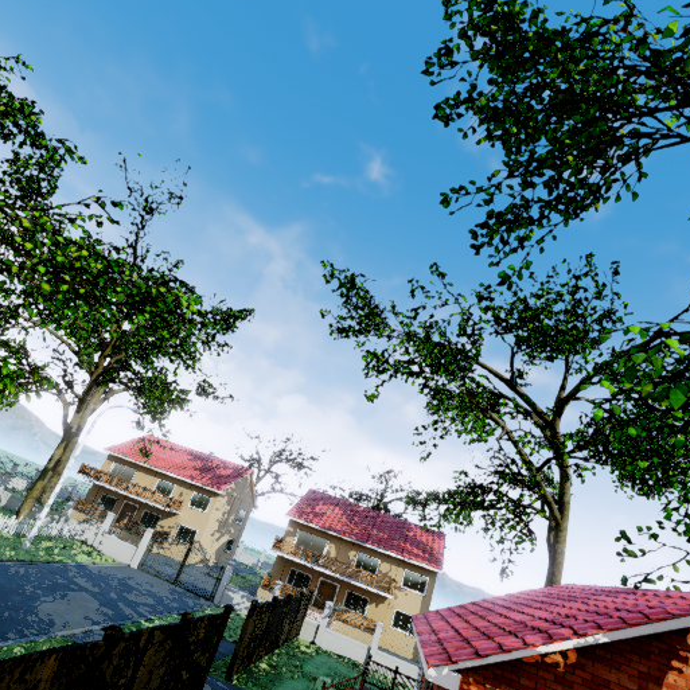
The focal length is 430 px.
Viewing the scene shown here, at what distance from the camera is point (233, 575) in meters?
40.0

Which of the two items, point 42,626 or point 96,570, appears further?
point 96,570

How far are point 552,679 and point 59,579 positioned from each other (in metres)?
20.6

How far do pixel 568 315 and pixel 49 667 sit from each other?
31.9 meters

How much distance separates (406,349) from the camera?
2473 centimetres

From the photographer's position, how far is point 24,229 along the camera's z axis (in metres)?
5.07

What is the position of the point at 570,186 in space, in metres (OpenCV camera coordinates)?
(3.39, -2.36, 6.94)

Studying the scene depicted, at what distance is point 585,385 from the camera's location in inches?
313

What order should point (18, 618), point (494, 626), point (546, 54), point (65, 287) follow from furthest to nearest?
1. point (18, 618)
2. point (494, 626)
3. point (546, 54)
4. point (65, 287)

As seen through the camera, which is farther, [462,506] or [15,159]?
[462,506]

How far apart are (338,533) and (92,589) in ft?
67.3

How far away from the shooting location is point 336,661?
21972mm

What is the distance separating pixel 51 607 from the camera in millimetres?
14840

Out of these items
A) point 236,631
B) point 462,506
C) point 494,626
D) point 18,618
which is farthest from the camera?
point 462,506

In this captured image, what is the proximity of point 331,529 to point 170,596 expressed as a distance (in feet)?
51.1

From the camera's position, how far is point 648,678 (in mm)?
8140

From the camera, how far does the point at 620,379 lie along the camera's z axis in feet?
28.7

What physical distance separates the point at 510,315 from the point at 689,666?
24.3 metres

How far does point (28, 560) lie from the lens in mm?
19372

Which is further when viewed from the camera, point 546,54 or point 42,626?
point 42,626

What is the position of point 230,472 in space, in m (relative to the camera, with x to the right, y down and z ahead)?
(-11.68, 13.13, 42.12)

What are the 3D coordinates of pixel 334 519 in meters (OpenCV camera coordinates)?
(-1.04, 15.73, 37.24)

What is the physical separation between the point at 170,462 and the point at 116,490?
578 centimetres
